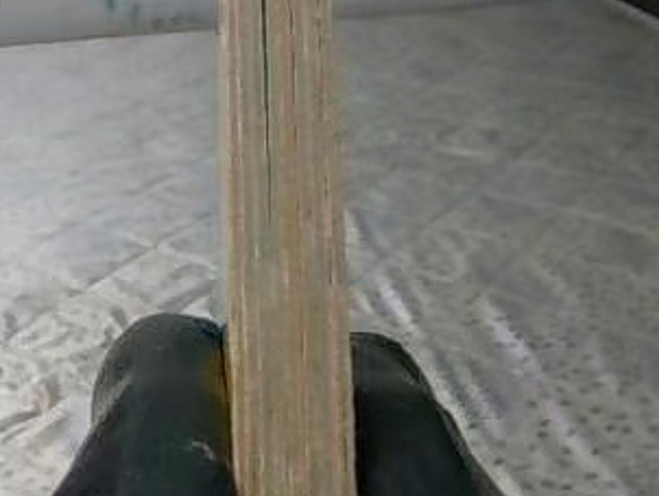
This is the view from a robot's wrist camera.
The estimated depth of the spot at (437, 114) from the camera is 1131 millimetres.
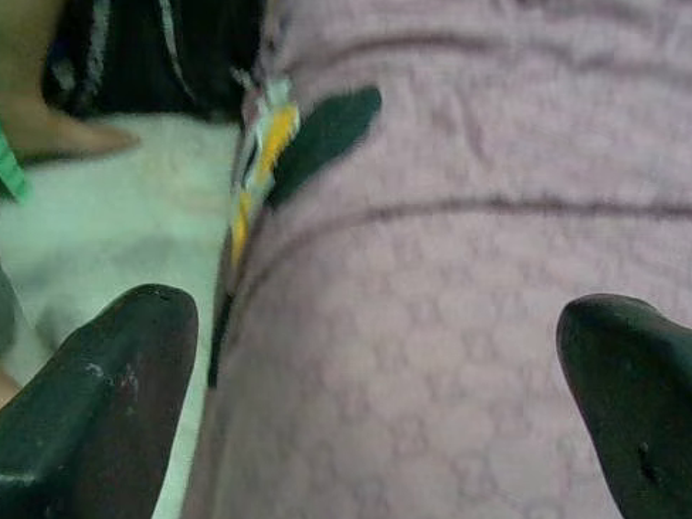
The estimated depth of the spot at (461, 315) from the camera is 219 millimetres.
